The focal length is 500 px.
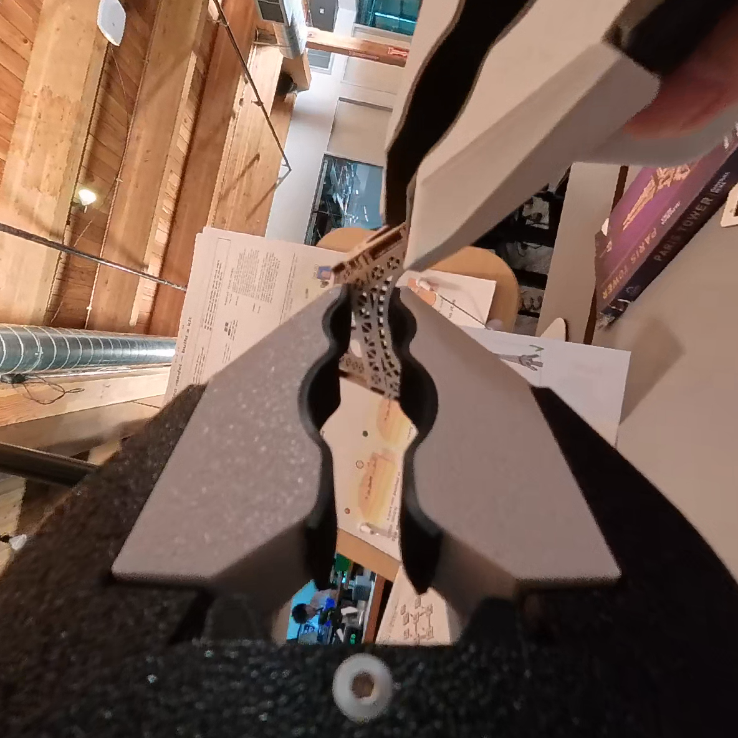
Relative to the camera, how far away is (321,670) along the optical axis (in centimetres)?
5.3

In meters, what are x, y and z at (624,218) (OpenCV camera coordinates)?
(0.213, -0.128, 0.413)

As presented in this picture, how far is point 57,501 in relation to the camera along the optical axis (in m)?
4.439

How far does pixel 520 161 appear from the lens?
8.8 centimetres

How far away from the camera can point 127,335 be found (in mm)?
3727

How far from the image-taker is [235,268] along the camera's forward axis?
0.627 m

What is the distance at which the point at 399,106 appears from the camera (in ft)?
0.371

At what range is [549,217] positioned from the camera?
2231 mm

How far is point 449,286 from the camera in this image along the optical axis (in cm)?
47.0

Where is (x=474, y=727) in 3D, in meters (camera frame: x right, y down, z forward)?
(0.010, 0.033, 0.049)

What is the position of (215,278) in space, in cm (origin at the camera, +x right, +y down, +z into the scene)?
(-20.3, -12.4, 65.5)

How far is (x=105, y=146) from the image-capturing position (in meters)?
4.018
